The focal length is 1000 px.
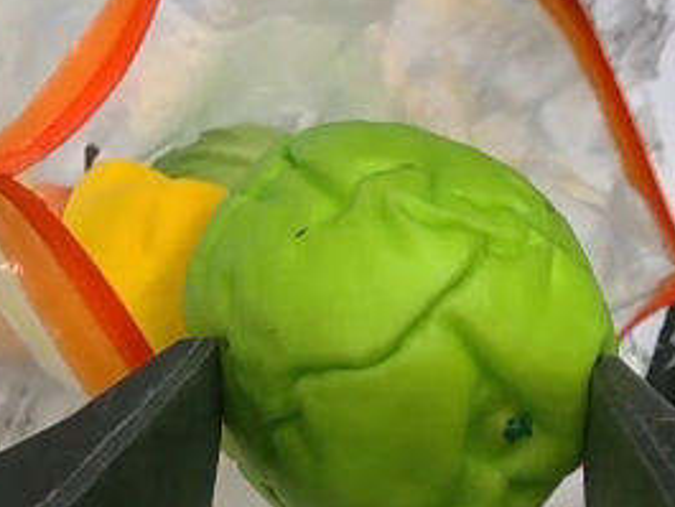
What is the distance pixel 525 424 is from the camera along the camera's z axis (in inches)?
5.32

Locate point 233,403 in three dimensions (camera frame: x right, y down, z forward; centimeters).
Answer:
(-1.4, 2.1, 14.1)

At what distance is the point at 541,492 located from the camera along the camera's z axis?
0.460 feet

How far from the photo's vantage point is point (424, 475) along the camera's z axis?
0.132 meters

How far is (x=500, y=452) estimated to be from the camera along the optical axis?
136 millimetres

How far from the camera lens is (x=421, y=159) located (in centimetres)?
14.1

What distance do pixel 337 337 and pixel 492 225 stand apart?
2.6 cm

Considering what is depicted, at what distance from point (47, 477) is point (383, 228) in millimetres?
53

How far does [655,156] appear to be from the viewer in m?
0.522

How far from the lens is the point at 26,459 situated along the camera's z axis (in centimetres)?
10.2

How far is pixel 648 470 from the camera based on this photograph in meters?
0.095

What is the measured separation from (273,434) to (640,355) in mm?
373

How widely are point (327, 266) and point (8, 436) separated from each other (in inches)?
11.73

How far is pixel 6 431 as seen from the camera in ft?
1.290

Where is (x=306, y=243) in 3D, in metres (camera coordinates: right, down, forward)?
(-0.004, -0.001, 0.133)

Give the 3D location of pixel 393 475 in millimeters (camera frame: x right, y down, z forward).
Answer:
(8, 29, 132)

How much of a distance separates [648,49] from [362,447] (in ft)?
1.558
